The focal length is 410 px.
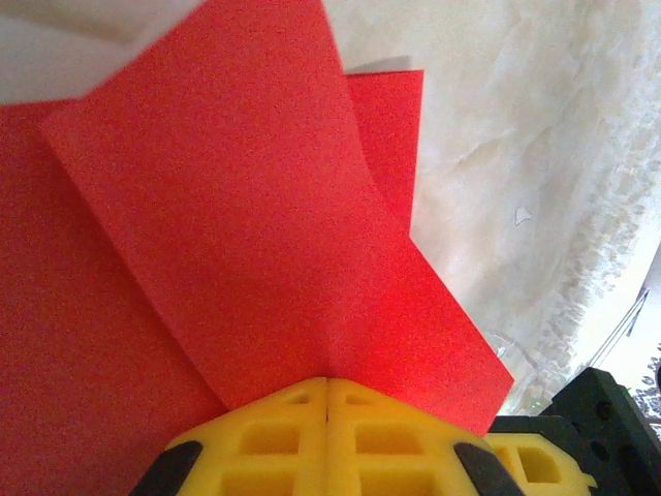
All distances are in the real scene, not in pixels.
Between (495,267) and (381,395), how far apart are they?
0.275ft

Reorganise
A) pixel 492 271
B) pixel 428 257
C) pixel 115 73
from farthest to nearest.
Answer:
1. pixel 492 271
2. pixel 428 257
3. pixel 115 73

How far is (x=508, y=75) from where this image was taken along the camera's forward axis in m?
0.105

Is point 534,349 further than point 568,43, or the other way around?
point 534,349

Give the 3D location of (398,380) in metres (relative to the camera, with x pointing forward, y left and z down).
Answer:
(0.100, -0.018, 0.032)

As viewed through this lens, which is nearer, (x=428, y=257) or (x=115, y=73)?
(x=115, y=73)

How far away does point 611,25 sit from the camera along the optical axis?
14.1cm

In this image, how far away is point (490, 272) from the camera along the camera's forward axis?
14.3 centimetres

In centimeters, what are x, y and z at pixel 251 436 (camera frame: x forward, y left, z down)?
(7.1, 1.3, 3.2)

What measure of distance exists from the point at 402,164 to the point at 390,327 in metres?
0.037

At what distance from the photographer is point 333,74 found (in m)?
0.064

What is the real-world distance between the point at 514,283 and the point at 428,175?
0.305 ft

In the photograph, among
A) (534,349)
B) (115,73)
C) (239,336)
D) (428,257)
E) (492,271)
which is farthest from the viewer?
(534,349)

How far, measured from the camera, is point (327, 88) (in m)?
0.065

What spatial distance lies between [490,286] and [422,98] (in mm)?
87

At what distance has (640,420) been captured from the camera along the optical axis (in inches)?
5.49

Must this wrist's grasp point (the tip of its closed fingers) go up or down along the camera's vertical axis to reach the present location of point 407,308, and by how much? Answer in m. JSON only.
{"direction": "up", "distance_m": 0.021}

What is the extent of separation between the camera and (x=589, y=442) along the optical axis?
0.134 m

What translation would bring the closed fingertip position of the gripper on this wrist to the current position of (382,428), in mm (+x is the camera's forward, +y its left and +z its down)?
(-23, -10, -3)

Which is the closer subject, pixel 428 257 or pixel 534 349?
pixel 428 257

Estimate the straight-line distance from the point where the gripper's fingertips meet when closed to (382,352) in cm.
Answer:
1.7

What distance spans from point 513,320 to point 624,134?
4.43 inches

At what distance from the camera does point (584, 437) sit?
143 millimetres

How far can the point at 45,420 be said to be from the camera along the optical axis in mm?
53

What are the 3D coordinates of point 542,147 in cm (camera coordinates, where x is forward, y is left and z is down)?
(13.7, -7.4, -3.5)

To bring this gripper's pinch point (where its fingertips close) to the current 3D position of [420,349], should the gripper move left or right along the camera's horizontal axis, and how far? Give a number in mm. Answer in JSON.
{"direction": "right", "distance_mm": 23}
